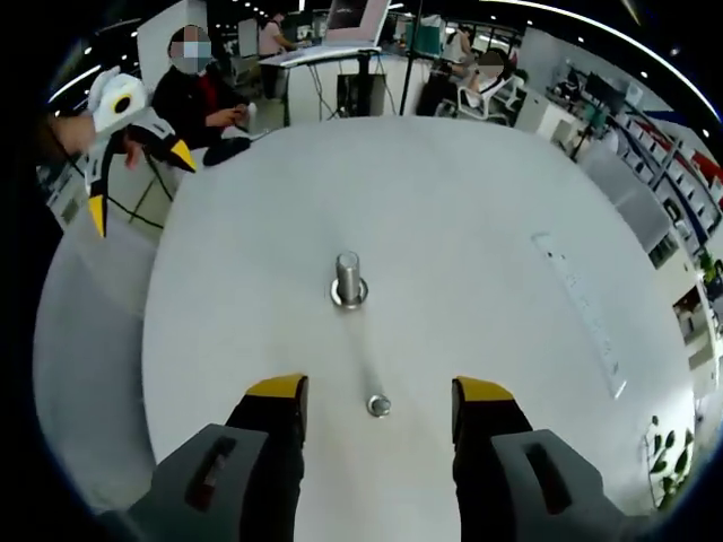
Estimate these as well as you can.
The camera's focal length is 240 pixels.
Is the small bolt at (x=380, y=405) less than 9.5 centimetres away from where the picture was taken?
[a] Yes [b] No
[b] No
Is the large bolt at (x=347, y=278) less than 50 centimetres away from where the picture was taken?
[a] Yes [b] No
[a] Yes
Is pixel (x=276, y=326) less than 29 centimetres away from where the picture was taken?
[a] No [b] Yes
[b] Yes
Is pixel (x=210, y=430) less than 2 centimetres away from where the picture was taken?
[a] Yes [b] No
[b] No
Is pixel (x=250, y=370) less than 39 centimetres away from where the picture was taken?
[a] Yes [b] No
[a] Yes
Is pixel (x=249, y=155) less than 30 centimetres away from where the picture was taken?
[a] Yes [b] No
[b] No
